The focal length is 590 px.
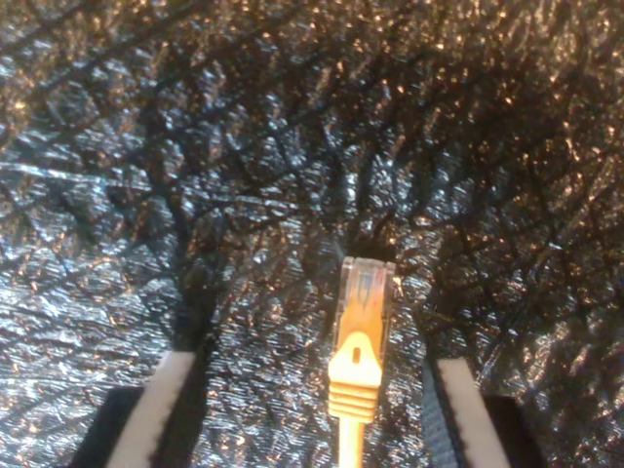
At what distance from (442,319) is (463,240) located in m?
0.022

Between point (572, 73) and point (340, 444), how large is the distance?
10.0 centimetres

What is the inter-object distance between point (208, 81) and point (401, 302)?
0.067 m

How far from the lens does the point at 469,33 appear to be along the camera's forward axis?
116 mm

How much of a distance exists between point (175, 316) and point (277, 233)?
0.032 m

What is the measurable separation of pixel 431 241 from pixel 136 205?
65 mm

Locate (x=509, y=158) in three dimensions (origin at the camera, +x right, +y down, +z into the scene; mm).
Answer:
(40, -16, 126)

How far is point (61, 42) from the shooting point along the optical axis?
0.361 feet

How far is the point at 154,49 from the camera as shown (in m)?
0.111

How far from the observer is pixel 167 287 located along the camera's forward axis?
13.6 cm

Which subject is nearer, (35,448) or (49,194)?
(49,194)

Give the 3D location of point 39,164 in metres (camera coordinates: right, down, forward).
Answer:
(-0.056, -0.013, 0.119)

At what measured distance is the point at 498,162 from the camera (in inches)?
4.98

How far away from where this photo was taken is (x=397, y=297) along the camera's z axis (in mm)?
141

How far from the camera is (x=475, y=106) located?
0.121 metres

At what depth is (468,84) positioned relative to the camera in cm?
11.9

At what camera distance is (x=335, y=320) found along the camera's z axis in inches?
5.39

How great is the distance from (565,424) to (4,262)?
0.472 ft

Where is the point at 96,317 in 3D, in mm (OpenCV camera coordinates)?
(-51, 20, 138)

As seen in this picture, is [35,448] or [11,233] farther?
[35,448]
